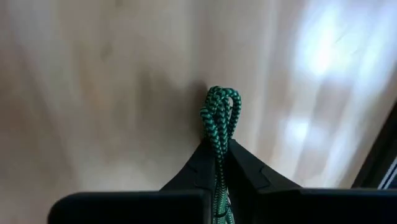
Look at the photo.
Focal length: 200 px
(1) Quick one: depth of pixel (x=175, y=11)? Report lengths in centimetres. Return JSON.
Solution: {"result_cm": 8.1}
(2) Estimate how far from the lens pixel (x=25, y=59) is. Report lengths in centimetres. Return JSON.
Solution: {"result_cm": 7.1}
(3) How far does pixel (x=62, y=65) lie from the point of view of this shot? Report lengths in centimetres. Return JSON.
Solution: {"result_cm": 7.6}
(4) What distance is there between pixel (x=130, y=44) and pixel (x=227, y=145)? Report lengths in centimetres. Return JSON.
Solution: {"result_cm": 6.1}
